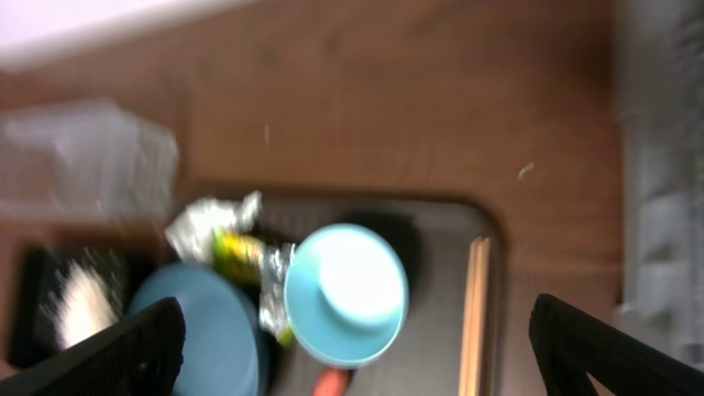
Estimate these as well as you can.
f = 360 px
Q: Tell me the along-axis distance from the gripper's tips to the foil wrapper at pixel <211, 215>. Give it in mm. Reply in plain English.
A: Only counting the approach direction, the foil wrapper at pixel <211, 215> is forward of the fingertip plane by 311 mm.
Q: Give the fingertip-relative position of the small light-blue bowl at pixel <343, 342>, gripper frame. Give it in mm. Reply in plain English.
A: The fingertips will meet the small light-blue bowl at pixel <343, 342> after a gripper-frame move of 6 mm left, 198 mm down and 180 mm forward.
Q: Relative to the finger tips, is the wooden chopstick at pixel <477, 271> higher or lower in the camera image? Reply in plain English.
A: The wooden chopstick at pixel <477, 271> is higher in the camera image.
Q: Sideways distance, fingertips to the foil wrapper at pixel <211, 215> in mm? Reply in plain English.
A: The off-center distance of the foil wrapper at pixel <211, 215> from the gripper centerline is 168 mm left.
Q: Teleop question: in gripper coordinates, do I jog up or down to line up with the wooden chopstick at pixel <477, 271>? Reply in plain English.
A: For pointing at the wooden chopstick at pixel <477, 271>, the required vertical shift in the tool frame is down.
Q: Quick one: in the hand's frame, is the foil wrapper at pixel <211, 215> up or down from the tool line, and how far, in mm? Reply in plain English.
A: The TCP, moving up or down in the end effector's frame to center on the foil wrapper at pixel <211, 215>, needs to go 129 mm down.
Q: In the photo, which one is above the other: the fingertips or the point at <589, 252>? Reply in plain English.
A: The point at <589, 252> appears above the fingertips in the photo.
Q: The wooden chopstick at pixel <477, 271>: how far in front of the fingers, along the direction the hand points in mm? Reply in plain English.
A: The gripper's remaining advance to be level with the wooden chopstick at pixel <477, 271> is 190 mm.
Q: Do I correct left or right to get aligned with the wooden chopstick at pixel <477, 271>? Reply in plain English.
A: For alignment with the wooden chopstick at pixel <477, 271>, the direction of travel is right.
